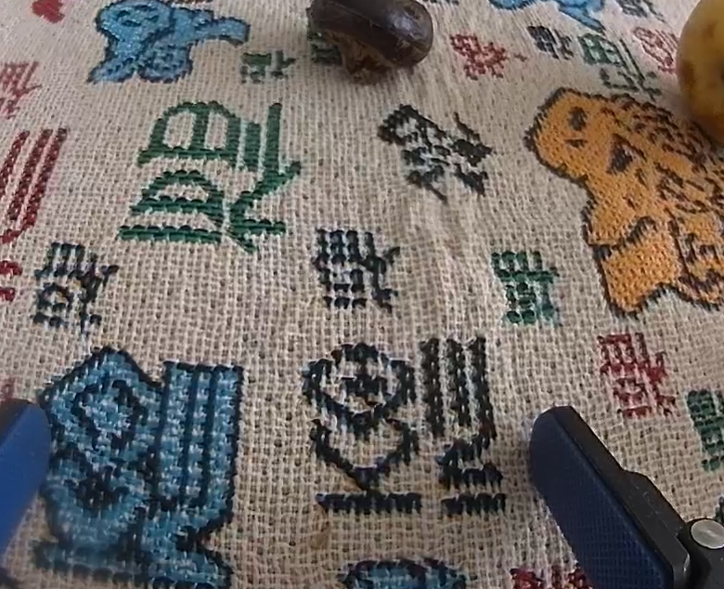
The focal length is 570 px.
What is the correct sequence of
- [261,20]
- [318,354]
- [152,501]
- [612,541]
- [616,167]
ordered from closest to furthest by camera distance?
[612,541] → [152,501] → [318,354] → [616,167] → [261,20]

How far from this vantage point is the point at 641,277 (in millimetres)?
145

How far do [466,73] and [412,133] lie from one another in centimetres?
4.1

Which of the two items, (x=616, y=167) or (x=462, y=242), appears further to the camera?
(x=616, y=167)

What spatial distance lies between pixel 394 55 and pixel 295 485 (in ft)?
0.402

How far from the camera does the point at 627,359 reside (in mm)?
131

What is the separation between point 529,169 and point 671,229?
0.048 meters

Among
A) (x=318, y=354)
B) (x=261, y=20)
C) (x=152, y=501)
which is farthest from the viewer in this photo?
(x=261, y=20)

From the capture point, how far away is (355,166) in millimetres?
153

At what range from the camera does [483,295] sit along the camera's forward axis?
134 millimetres

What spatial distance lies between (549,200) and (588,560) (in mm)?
100

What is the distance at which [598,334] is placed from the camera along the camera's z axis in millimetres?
134

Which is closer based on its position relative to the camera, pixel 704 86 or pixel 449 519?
pixel 449 519

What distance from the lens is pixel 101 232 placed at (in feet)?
0.434

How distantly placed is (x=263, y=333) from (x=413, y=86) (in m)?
0.097

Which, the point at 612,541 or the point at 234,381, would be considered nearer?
the point at 612,541

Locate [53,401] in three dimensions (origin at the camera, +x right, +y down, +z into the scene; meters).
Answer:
(-0.065, 0.024, 0.108)

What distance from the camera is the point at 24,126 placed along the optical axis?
14.9cm

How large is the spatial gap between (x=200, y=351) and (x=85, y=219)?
0.050 meters

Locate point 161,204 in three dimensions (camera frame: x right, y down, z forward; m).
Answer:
(-0.051, -0.023, 0.139)

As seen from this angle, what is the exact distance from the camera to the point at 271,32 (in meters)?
0.184

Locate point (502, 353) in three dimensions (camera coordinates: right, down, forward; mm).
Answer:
(32, 14, 128)

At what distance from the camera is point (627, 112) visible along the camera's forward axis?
184 millimetres
